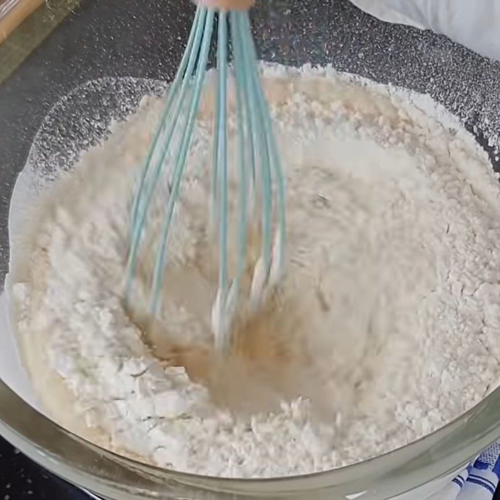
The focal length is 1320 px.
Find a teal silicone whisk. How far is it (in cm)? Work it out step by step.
Position in the image: (248, 165)
Endpoints: (218, 347), (220, 10)
Size in the image = sqrt((220 - 218)^2 + (347 - 10)^2) = 337 px
True size ≈ 14.0 cm
Depth = focal length * true size / size in the image = 1320 * 14.0 / 337 = 54.8 cm
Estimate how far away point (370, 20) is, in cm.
59.0
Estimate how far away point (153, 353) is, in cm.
54.1
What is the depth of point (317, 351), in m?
0.547
